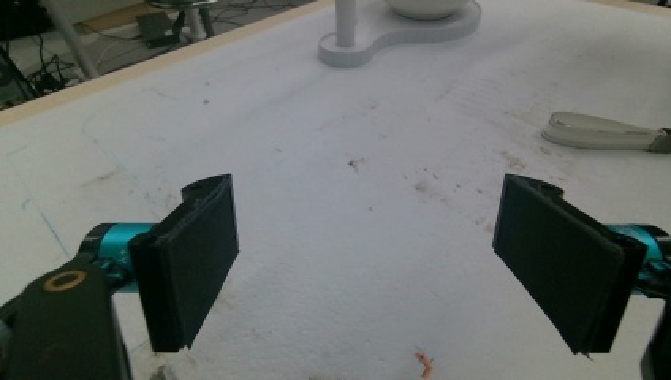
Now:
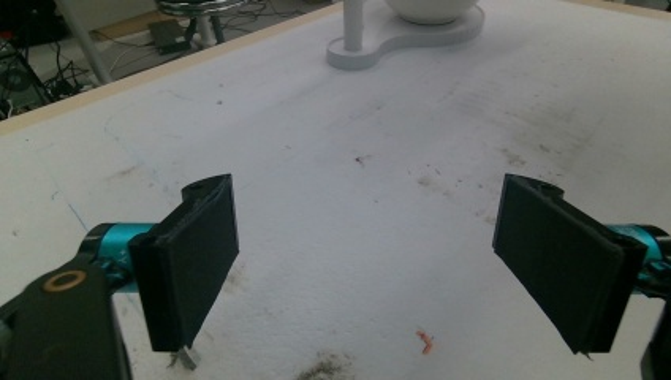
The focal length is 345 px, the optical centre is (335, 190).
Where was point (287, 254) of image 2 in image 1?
[276, 267]
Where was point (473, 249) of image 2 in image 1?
[474, 260]
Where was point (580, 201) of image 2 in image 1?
[581, 204]
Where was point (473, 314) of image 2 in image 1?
[475, 332]
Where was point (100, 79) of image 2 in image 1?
[86, 74]
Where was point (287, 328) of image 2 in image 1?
[276, 351]
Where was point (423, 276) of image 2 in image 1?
[421, 291]
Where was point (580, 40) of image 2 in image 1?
[578, 36]
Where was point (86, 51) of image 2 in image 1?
[71, 44]
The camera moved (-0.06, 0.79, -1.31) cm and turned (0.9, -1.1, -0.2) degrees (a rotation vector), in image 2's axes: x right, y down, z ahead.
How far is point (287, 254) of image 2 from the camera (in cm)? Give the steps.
Match in image 1: (276, 267)
Lens distortion: small
With the camera's turn undone = (276, 267) rotated by (-0.9, 1.1, 0.2) degrees = (282, 272)
Parallax in y = 272 - 254 = 18 px
Pixels from centre = 272 - 190 = 82 px
Depth = (focal length · move down - pixels from centre · move ahead) / parallax = (345 · 0.79 - 82 · (-1.31)) / 18 = (272.55 - (-107.42)) / 18 = 379.97 / 18 = 21.1 cm
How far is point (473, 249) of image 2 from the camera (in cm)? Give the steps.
Match in image 1: (474, 260)
Lens distortion: small
With the camera's turn undone = (474, 260) rotated by (-0.9, 1.1, 0.2) degrees = (482, 267)
Parallax in y = 267 - 249 = 18 px
Pixels from centre = 267 - 190 = 77 px
Depth = (focal length · move down - pixels from centre · move ahead) / parallax = (345 · 0.79 - 77 · (-1.31)) / 18 = (272.55 - (-100.87)) / 18 = 373.42 / 18 = 20.7 cm
